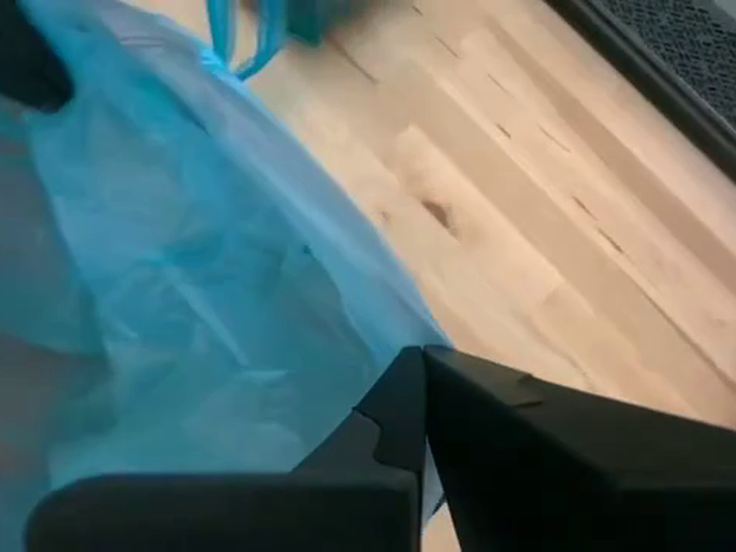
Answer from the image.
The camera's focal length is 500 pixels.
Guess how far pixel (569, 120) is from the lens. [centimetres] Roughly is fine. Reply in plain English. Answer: In this image, the depth of pixel (569, 120) is roughly 43 cm.
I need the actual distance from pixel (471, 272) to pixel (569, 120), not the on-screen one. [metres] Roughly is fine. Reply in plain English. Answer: The distance from pixel (471, 272) to pixel (569, 120) is 0.17 m.
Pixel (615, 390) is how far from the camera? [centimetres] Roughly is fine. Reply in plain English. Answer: The estimated depth of pixel (615, 390) from the camera is 38 cm.
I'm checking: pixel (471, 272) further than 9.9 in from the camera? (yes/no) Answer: Yes
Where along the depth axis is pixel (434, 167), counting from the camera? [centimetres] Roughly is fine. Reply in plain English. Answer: In this image, the depth of pixel (434, 167) is roughly 41 cm.
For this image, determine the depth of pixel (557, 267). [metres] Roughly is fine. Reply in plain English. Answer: From the lens, pixel (557, 267) is about 0.40 m away.
